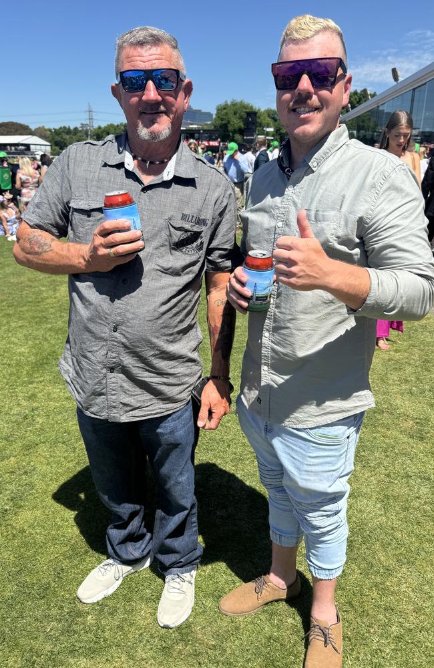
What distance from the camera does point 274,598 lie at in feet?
7.36

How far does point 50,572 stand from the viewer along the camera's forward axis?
245 cm

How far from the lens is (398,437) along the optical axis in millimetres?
3525

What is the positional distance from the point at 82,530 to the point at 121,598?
1.81 feet

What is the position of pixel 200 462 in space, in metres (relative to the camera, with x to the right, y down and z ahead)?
(-0.12, 0.92, 3.31)

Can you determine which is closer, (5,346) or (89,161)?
(89,161)

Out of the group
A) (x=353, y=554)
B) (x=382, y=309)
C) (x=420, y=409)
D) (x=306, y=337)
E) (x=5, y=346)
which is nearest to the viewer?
(x=382, y=309)

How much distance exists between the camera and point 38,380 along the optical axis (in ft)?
14.5

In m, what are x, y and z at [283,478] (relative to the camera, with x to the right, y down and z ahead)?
(0.28, 0.60, 1.92)

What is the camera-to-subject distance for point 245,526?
2770mm

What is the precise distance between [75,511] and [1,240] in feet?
33.6

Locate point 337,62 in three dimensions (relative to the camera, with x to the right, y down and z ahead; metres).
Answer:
(0.40, -0.90, 1.53)

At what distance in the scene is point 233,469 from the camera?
3223mm

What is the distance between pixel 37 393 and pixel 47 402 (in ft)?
0.69

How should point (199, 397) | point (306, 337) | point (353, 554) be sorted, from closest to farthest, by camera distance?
point (306, 337), point (199, 397), point (353, 554)

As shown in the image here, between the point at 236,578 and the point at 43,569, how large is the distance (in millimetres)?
1025

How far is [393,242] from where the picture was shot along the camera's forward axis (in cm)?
143

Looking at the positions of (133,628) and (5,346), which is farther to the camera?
(5,346)

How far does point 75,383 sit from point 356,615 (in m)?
1.72

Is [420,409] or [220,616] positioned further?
[420,409]

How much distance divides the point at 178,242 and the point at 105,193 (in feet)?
1.15

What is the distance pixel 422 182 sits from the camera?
629cm

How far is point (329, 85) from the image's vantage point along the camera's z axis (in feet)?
5.08
